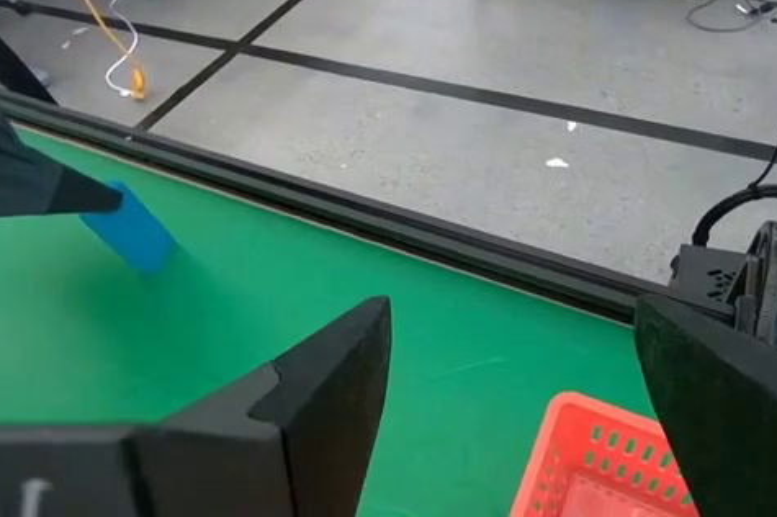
### Does the blue block located at (130, 229) come before or after the image centre in a right-to-left scan?
After.

### Should a planner that only sees the left half of the picture be able to grasp the red tray located at (614, 460)?
No.

